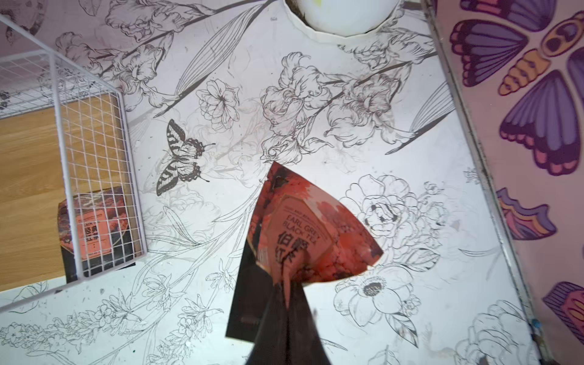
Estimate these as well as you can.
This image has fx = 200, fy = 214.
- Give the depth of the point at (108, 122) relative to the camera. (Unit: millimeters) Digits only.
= 252
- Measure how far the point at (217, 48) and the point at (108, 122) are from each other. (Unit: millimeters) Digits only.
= 162
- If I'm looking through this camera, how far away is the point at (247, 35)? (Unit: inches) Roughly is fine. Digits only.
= 11
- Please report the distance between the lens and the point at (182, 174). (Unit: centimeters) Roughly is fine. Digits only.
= 26
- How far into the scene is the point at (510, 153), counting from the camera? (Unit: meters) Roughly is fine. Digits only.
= 0.27
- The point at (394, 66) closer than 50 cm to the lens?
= Yep
